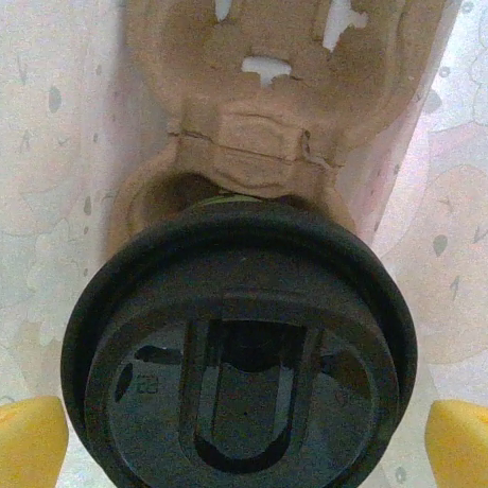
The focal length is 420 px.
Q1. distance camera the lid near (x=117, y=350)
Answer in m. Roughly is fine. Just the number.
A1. 0.08

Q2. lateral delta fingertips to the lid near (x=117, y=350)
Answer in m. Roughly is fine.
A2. left by 0.03

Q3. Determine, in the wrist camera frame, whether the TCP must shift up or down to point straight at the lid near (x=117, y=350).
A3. up

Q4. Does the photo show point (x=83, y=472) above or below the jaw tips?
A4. below

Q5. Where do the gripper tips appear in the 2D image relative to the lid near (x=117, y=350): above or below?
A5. below

